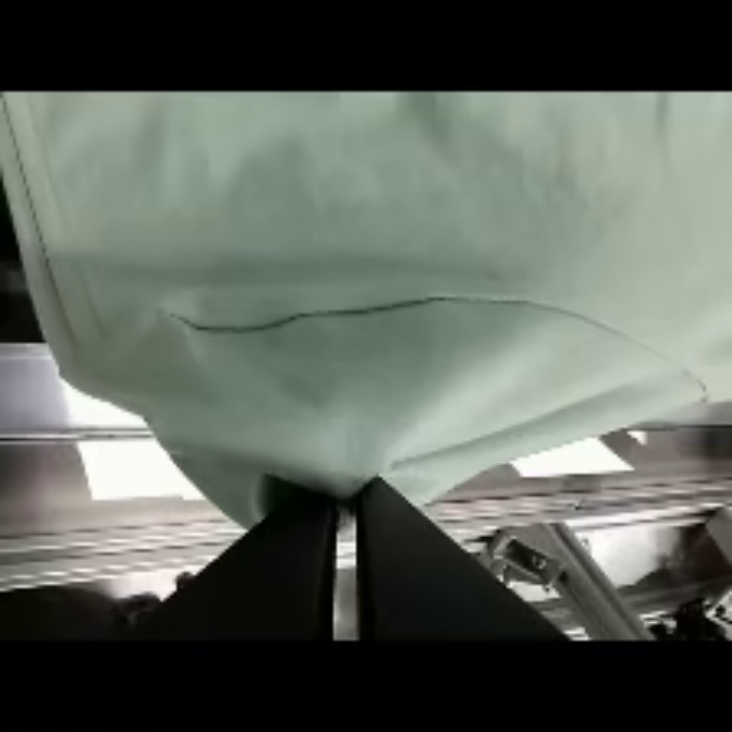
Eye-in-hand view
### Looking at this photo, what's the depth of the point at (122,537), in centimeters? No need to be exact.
33

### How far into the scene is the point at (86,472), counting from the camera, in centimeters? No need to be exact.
30

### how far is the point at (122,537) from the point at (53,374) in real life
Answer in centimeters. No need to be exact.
10

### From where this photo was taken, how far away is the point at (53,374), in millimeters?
262

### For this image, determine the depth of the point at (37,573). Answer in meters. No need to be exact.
0.32

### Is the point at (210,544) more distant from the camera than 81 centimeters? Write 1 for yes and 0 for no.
0

